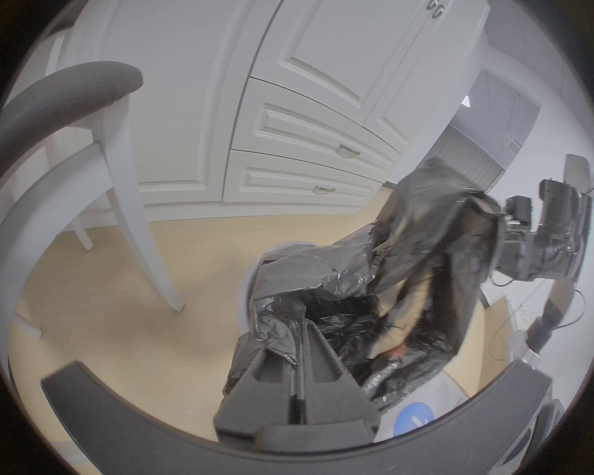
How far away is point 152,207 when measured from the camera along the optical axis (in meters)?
0.383

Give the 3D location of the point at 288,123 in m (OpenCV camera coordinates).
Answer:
(-0.023, -0.309, 0.375)

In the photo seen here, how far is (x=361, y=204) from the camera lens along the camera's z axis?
0.916 metres

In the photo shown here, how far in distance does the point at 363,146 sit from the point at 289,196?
1.158ft

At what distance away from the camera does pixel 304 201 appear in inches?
26.58

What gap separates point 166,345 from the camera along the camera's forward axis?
0.824 ft

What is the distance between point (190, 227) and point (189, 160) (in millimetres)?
228

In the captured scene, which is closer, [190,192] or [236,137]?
[236,137]

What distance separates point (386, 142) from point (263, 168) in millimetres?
530

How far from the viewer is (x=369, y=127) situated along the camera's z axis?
47.5cm

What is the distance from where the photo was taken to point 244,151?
39.4cm

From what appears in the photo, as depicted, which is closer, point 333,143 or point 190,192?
point 190,192

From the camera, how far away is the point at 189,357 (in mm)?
260

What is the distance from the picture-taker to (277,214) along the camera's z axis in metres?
0.680

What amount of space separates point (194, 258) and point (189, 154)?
0.948ft

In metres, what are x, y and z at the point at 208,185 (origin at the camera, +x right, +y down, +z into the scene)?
(-0.261, -0.156, 0.426)

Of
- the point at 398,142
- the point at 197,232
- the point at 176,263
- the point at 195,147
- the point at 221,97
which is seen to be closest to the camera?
the point at 221,97

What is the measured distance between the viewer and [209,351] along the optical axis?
289 mm

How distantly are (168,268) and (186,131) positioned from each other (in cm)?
35.6

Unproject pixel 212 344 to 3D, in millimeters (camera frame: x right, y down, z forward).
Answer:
(-195, 247, 302)

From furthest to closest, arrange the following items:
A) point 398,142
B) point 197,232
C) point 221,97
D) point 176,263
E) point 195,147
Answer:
point 398,142, point 197,232, point 176,263, point 195,147, point 221,97

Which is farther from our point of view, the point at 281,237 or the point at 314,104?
the point at 281,237

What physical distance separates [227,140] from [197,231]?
304 mm
